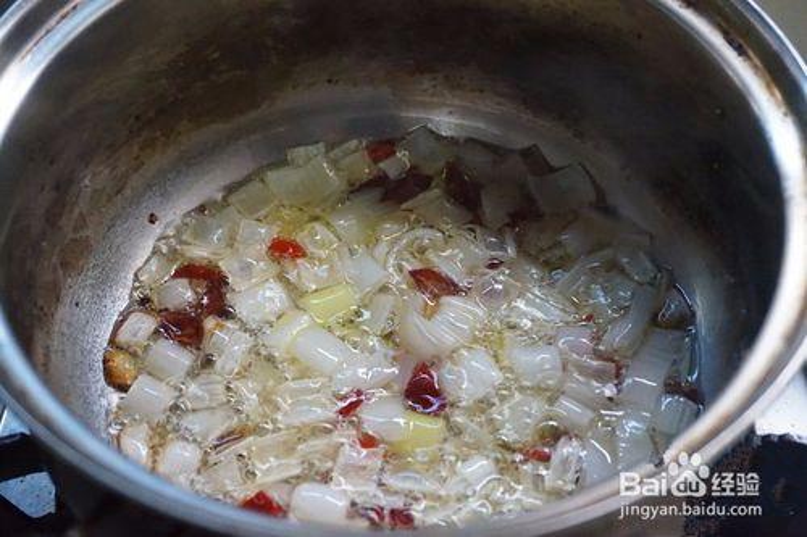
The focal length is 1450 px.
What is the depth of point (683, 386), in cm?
32.8
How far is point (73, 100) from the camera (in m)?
0.32
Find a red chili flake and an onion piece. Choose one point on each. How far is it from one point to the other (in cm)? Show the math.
Red chili flake: pixel (434, 284), depth ~ 34.2 cm
Onion piece: pixel (439, 328), depth ~ 33.1 cm
Difference across the image ~ 1.0 cm
Depth difference = 34.2 - 33.1 = 1.1 cm
Straight-line distance = sqrt(difference across the image**2 + depth difference**2) = sqrt(1.0**2 + 1.1**2) = 1.5 cm
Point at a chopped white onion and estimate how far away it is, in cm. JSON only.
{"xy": [305, 183], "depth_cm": 36.4}
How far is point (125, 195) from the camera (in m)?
0.36
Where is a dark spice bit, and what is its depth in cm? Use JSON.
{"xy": [462, 187], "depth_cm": 36.6}
